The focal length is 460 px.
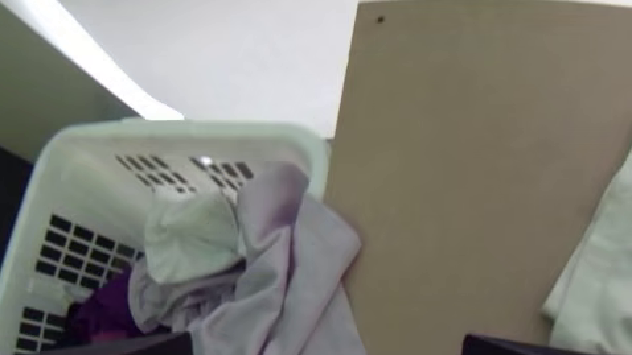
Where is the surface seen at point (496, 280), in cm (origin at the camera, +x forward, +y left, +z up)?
(27.0, -11.6, -6.4)

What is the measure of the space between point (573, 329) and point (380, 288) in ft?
0.425

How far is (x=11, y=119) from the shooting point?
804 millimetres

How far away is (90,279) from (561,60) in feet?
2.032

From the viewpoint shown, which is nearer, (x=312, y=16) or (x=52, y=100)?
(x=312, y=16)

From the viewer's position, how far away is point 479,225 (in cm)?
28.9

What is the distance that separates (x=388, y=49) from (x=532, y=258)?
206 mm

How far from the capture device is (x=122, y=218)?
1.989ft

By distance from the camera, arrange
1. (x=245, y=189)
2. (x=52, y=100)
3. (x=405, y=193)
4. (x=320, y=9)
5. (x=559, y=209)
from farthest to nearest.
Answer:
(x=52, y=100) → (x=320, y=9) → (x=245, y=189) → (x=405, y=193) → (x=559, y=209)

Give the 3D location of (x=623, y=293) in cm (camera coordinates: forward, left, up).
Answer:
(22.2, -18.4, -6.4)

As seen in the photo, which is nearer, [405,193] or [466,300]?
[466,300]

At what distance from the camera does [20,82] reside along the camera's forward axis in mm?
664

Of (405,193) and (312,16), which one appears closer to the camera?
(405,193)

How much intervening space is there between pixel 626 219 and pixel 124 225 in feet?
1.975

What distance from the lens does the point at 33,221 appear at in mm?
495

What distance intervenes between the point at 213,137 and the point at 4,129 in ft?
2.498

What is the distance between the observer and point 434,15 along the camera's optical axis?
14.62 inches

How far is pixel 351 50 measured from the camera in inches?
15.15

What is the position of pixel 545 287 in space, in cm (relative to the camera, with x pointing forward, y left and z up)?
(25.7, -14.6, -6.7)

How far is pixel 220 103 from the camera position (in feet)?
2.356

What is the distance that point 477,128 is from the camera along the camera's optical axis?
316 mm

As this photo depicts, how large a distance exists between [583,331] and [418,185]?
15.0cm

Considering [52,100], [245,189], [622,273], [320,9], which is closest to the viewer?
[622,273]
